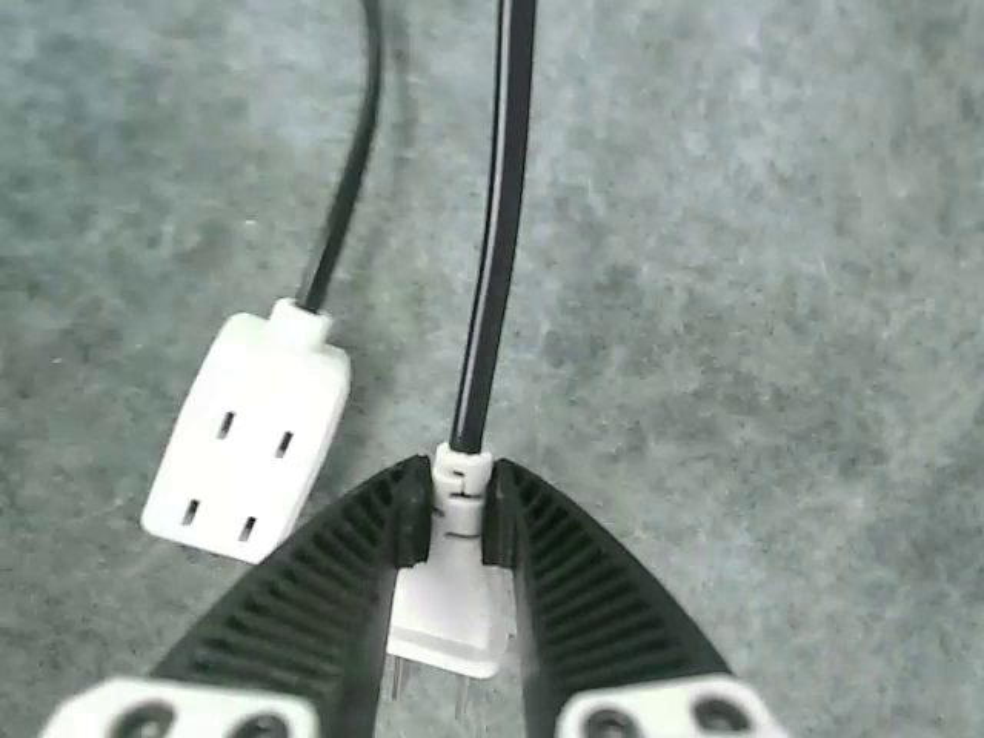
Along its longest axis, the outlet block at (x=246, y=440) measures 56 mm.
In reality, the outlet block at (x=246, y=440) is 32 mm wide.
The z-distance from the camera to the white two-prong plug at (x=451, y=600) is 140 mm.
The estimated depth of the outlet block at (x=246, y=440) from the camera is 151 mm.
